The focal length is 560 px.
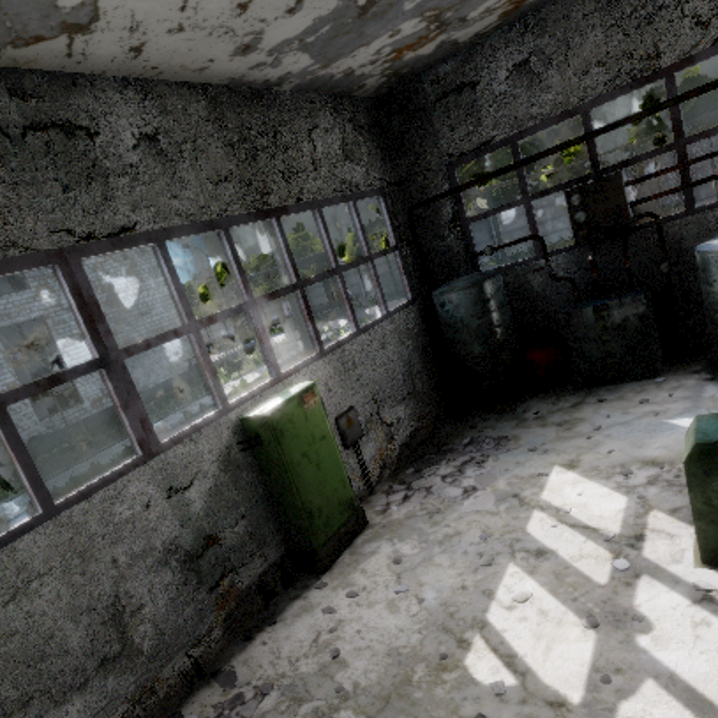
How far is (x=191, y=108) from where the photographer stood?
26.4 feet

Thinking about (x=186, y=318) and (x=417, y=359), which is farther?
(x=417, y=359)

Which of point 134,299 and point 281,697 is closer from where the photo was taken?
point 281,697

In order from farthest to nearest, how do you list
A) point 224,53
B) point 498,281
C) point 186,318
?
point 498,281, point 224,53, point 186,318

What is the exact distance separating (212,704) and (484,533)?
4063 mm

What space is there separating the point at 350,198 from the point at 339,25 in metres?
3.31

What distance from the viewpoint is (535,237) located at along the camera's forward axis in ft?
40.0

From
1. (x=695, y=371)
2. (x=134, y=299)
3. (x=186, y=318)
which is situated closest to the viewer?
(x=186, y=318)

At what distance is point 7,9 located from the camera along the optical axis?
16.4 ft

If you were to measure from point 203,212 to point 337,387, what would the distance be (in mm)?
3595

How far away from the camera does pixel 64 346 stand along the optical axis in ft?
98.7

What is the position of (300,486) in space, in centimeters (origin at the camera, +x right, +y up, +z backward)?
(-83, -179, -766)

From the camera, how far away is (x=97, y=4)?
5527mm

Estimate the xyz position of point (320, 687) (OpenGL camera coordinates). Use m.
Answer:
(-0.40, -3.42, -5.46)

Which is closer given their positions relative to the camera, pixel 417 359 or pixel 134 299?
pixel 417 359

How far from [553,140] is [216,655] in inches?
1830

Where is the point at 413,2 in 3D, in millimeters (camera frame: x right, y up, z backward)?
(676, 4884, -8806)

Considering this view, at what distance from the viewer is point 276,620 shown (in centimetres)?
683

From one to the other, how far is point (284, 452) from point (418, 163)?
8.18m

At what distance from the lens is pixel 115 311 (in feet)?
110

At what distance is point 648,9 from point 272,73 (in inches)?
253

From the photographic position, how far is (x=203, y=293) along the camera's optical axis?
6309cm

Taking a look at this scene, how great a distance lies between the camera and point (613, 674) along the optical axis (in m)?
4.75
